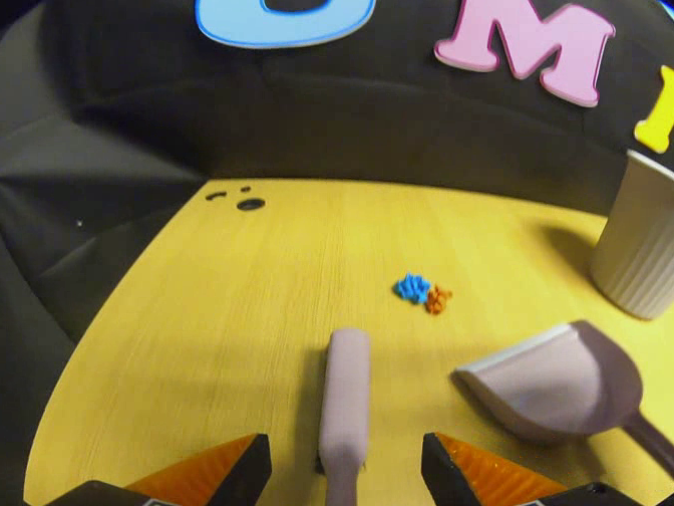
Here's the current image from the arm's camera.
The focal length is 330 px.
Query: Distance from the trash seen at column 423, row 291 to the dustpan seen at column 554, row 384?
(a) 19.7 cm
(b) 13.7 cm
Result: (a)
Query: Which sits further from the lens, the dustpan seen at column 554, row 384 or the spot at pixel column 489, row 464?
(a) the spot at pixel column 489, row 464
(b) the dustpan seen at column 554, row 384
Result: (b)
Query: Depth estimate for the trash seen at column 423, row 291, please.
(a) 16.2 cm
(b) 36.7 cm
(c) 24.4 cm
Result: (b)
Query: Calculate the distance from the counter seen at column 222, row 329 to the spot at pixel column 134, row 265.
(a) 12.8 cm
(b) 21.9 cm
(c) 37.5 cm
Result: (b)
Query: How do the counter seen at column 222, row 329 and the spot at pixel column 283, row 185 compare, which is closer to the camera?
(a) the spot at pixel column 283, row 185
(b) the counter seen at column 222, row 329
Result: (b)
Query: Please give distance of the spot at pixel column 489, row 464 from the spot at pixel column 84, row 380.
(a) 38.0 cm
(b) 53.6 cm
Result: (a)
